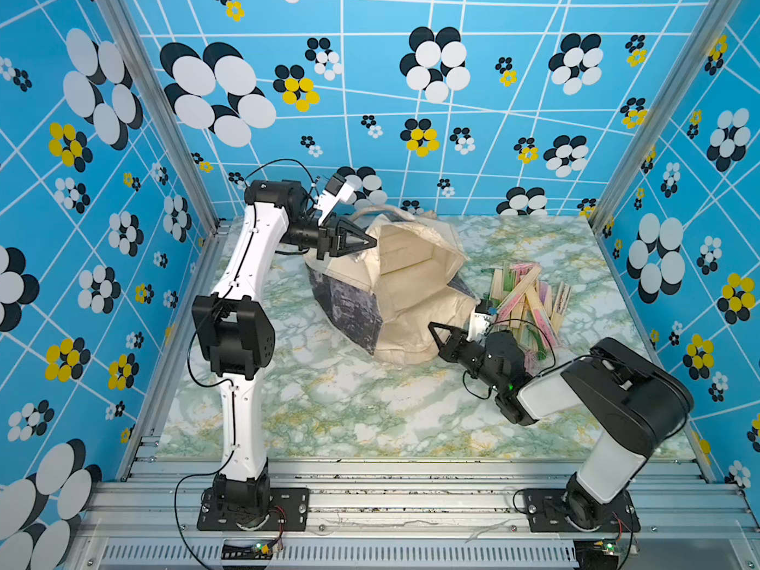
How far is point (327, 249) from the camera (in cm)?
71.3
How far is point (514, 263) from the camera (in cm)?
109.9
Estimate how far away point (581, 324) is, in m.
1.008
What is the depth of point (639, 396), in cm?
48.9
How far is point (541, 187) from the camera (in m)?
1.171
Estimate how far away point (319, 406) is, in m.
0.878
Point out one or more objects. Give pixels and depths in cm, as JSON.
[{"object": "pink paper folding fan", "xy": [525, 275], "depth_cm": 105.1}]
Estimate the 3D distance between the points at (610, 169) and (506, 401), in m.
0.764
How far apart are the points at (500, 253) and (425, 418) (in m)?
0.526
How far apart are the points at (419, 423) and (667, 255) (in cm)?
72.1
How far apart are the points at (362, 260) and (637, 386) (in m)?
0.461
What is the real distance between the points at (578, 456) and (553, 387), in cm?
32.5
